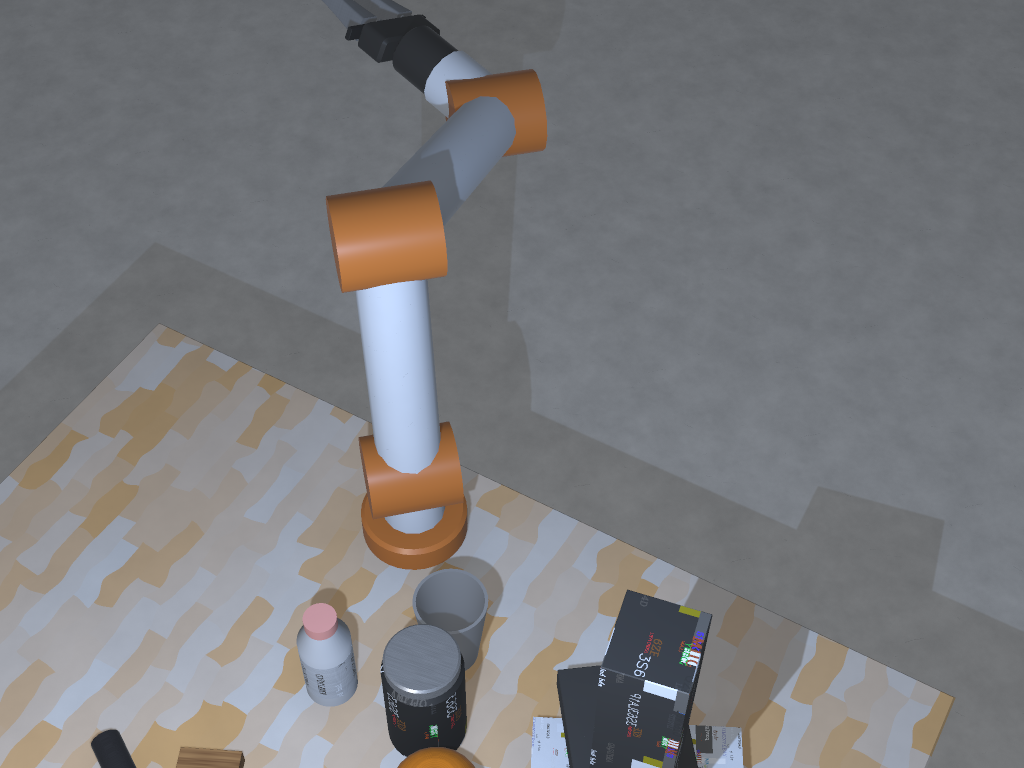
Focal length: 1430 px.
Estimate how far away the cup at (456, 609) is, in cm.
135.8
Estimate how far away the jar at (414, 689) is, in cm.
122.1
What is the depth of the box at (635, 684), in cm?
104.7
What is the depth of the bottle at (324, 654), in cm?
126.8
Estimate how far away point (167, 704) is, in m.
1.330
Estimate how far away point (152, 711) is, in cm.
132.5
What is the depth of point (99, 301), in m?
2.515
